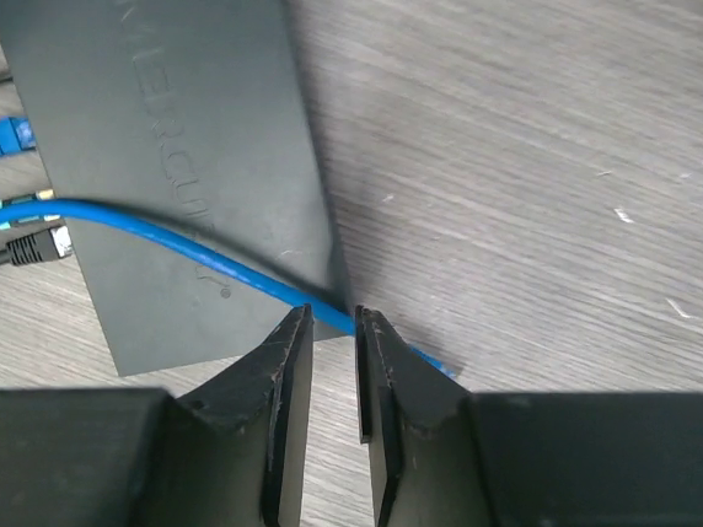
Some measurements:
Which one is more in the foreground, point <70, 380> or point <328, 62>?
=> Point <328, 62>
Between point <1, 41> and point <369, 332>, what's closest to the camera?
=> Point <369, 332>
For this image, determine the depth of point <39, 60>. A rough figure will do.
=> 17 cm
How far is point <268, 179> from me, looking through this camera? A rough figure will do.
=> 17 cm
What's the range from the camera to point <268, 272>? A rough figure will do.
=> 18 cm
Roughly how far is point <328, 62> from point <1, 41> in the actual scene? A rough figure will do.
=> 12 cm
